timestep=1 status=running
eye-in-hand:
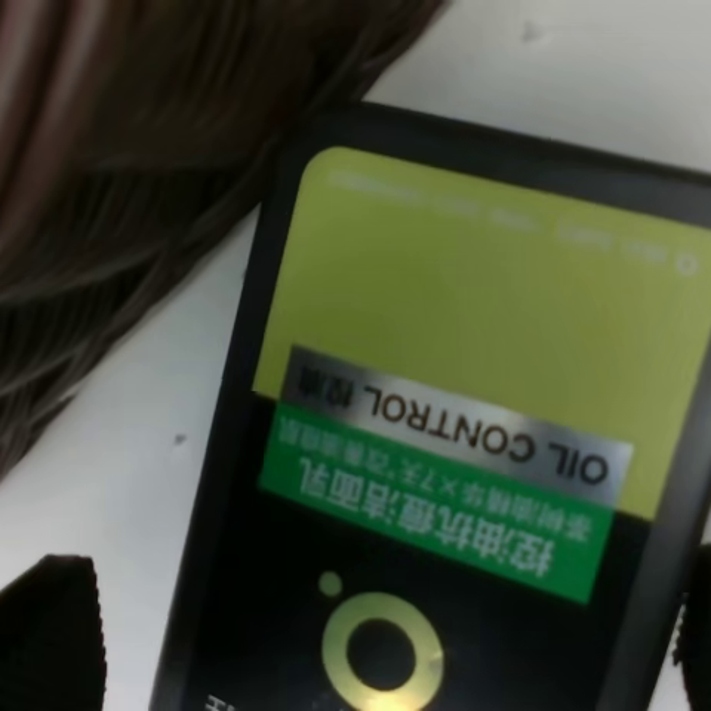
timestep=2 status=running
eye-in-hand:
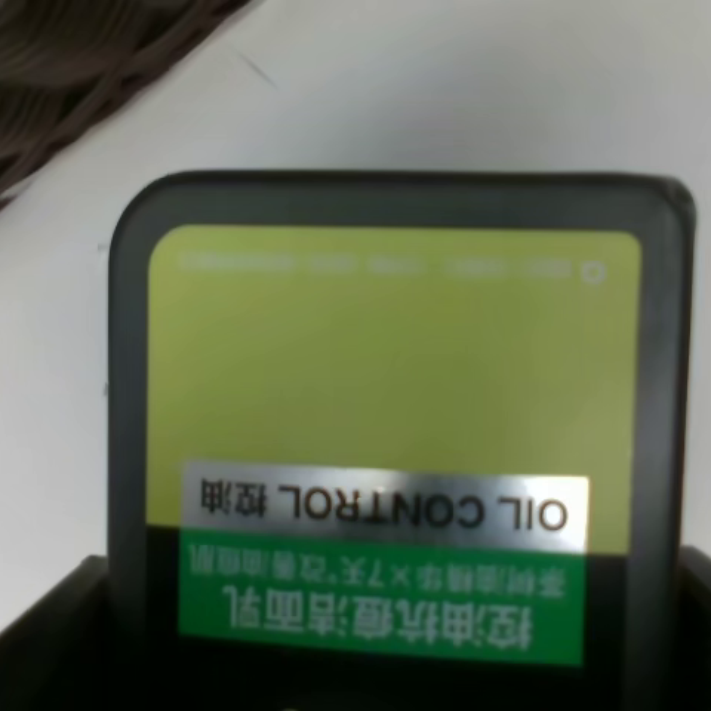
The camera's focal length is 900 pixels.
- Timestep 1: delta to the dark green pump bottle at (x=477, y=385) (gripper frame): 1.0 centimetres right, 3.3 centimetres up, 0.7 centimetres back
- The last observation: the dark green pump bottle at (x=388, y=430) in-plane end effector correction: 0.1 centimetres left, 3.3 centimetres up
